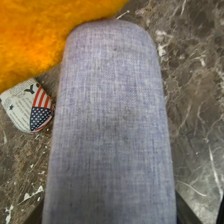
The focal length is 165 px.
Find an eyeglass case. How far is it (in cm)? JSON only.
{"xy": [109, 123], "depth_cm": 7.7}
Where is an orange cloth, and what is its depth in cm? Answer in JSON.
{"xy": [0, 22], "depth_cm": 8.3}
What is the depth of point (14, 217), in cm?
21.9
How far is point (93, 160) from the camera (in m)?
0.07
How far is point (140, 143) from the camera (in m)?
0.08
